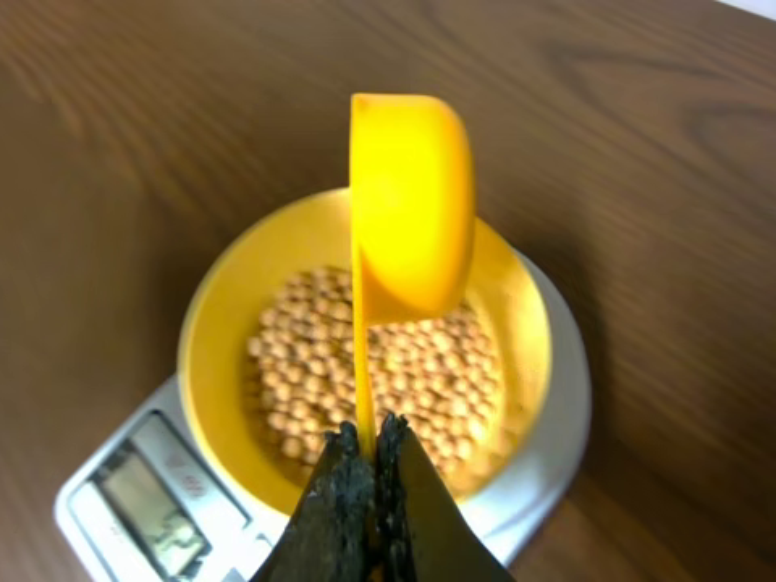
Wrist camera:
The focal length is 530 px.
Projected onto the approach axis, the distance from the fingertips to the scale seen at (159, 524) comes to 8.1 centimetres.
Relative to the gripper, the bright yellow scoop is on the right.
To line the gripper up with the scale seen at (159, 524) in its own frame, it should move 8.1 centimetres to the left and 10.5 centimetres down.
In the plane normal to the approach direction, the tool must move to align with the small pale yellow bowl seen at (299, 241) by 2.3 centimetres to the left and 0.3 centimetres up.
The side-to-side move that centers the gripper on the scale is 8.1 centimetres to the left.
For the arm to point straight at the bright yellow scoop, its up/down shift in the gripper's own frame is 4.3 centimetres up.
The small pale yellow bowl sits 20.3 centimetres from the camera.
